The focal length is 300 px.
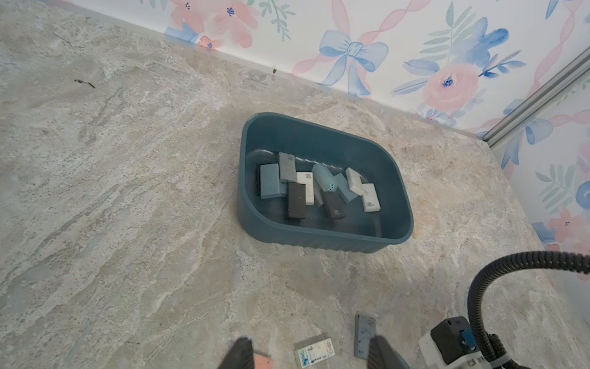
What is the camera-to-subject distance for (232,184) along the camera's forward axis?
39.9cm

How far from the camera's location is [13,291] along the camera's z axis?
0.27 metres

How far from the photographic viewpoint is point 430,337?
0.28 meters

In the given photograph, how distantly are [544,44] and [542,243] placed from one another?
0.42 m

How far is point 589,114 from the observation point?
0.62 m

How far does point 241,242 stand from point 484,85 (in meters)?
0.67

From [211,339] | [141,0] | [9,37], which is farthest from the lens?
[141,0]

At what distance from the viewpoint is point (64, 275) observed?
284mm

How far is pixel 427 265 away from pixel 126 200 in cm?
42.4

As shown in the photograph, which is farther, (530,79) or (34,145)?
(530,79)

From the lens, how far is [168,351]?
282mm

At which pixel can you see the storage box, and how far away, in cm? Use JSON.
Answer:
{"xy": [326, 241], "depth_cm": 36.0}

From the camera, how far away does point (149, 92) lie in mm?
424

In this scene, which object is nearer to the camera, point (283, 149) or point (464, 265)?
point (283, 149)

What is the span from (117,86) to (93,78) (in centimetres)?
2.7

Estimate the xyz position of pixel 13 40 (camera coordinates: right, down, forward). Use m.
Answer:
(-0.344, -0.166, 0.385)

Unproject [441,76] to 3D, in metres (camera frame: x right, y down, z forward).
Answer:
(0.334, -0.228, 0.648)

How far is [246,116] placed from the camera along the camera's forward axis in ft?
1.55
